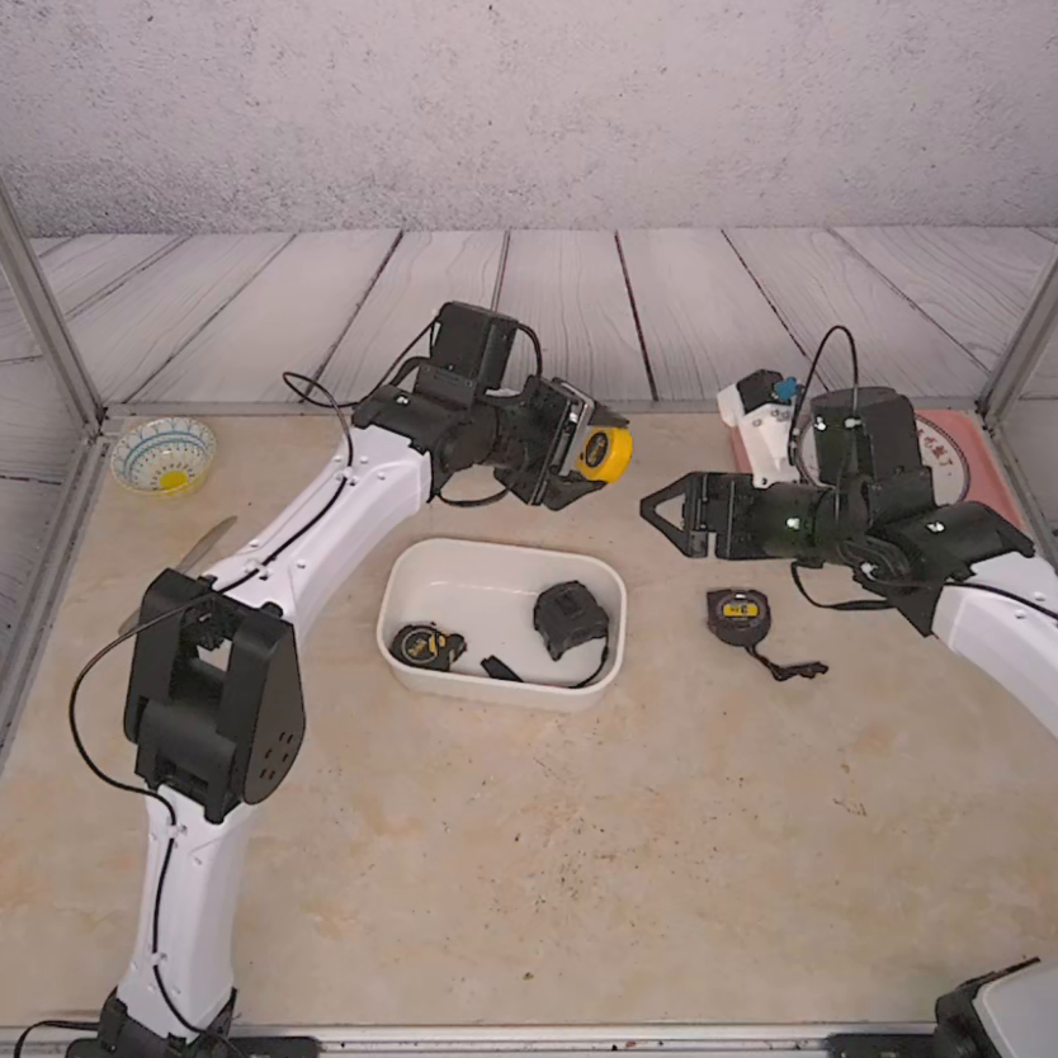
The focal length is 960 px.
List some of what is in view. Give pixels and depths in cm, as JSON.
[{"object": "round dark grey tape measure", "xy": [740, 618], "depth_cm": 99.3}, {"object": "small yellow tape measure", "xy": [605, 454], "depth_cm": 86.3}, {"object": "large black tape measure", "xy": [565, 617], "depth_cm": 99.4}, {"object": "black yellow rubber tape measure", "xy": [425, 645], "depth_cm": 97.6}, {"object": "white plastic storage box", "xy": [486, 593], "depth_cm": 105.5}, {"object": "pink plastic tray", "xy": [983, 486], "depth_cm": 114.2}]
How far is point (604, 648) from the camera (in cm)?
100.1
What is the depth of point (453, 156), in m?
1.020
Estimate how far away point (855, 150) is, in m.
1.009
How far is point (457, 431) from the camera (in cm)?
69.7
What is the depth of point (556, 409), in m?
0.809
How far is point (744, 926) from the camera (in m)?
0.831
